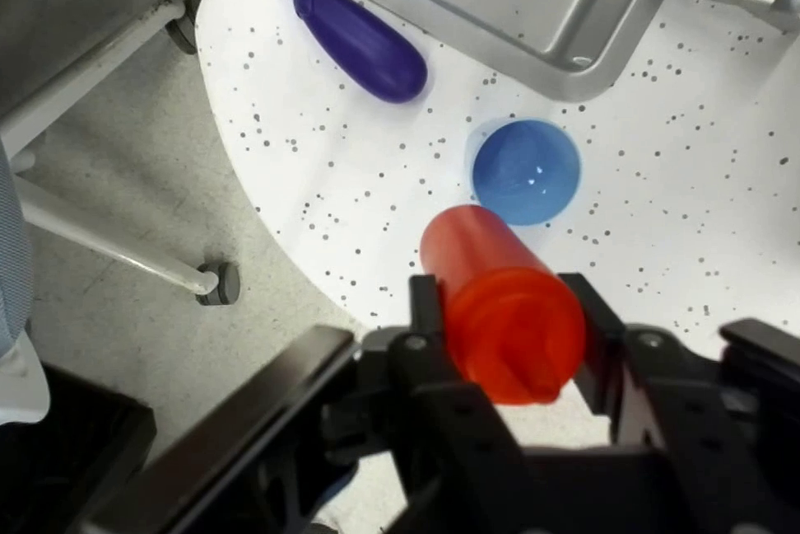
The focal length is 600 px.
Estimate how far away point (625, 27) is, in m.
0.301
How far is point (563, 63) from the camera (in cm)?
32.1
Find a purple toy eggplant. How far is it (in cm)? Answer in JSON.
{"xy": [374, 53], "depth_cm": 28.7}
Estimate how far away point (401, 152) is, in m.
0.323
